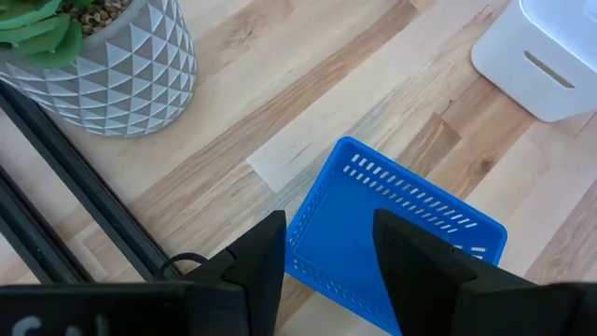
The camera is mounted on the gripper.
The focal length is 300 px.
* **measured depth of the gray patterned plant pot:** 0.199 metres
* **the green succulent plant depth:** 0.141 metres
